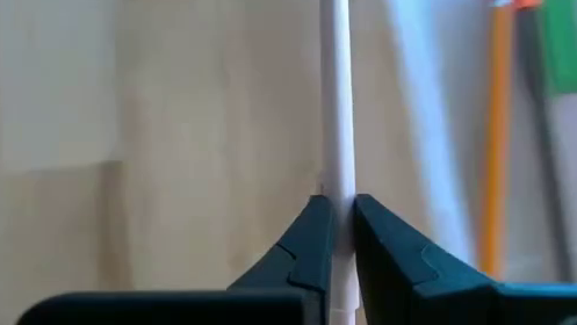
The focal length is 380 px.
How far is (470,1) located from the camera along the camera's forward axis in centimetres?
17.6

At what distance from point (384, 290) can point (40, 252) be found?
134mm

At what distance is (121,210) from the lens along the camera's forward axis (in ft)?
0.491

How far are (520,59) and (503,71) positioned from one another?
0.015 m

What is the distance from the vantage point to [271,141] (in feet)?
0.521

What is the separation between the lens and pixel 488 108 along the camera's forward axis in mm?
170

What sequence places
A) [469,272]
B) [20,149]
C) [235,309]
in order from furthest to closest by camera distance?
[20,149] > [469,272] > [235,309]

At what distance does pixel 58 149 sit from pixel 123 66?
41 mm

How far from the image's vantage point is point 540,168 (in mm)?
168

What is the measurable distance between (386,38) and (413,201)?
0.245ft

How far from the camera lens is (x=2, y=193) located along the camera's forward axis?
0.146 metres

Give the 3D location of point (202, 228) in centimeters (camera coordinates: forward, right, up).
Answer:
(15.2, -3.4, -2.6)

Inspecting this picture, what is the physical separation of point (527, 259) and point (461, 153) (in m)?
0.055

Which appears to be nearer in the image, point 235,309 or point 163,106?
point 235,309

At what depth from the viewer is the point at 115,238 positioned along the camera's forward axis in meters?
0.148

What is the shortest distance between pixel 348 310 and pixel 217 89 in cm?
10.4

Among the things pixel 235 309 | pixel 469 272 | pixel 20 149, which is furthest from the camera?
pixel 20 149

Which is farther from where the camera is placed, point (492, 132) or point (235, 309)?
point (492, 132)

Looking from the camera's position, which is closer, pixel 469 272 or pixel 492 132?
pixel 469 272

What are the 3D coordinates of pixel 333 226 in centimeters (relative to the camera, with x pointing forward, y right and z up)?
(9.0, 1.1, -1.5)

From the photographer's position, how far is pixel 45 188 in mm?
148

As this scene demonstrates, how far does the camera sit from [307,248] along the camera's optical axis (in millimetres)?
73

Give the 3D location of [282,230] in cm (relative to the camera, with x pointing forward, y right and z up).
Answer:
(15.5, -0.2, -2.7)
